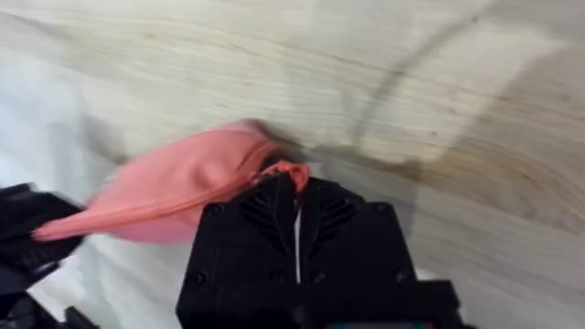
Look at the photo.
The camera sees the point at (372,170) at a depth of 22 centimeters.
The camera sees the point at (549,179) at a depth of 18 centimeters.
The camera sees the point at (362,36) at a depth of 21 centimeters.
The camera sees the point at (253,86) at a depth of 26 centimeters.
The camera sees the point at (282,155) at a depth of 26 centimeters.
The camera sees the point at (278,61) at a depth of 25 centimeters.
